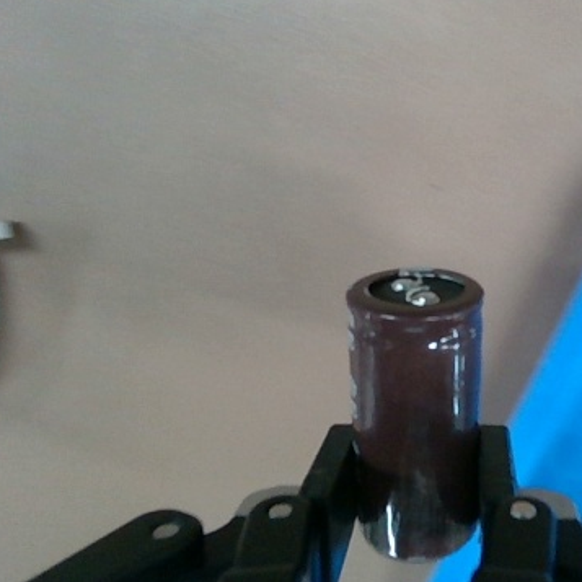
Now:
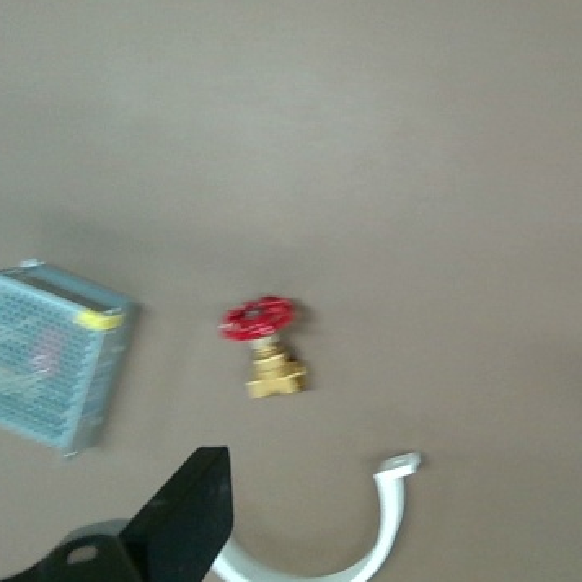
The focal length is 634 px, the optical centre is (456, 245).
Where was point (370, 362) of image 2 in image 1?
out of view
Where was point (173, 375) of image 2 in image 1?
out of view
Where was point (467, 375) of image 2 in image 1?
[91, 92]
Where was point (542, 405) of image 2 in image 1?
[218, 161]
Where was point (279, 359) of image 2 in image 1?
out of view
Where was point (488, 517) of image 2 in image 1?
[132, 349]
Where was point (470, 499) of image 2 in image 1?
[103, 316]
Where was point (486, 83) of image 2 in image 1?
out of view
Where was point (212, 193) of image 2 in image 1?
out of view
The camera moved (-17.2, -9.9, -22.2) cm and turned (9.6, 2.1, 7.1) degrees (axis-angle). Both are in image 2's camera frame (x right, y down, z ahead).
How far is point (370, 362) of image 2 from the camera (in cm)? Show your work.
Same point in image 1: out of view, so can't triangulate
Depth by eye ≈ 48.6 cm
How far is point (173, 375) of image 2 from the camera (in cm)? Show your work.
Same point in image 1: out of view, so can't triangulate
Depth by eye ≈ 50.2 cm
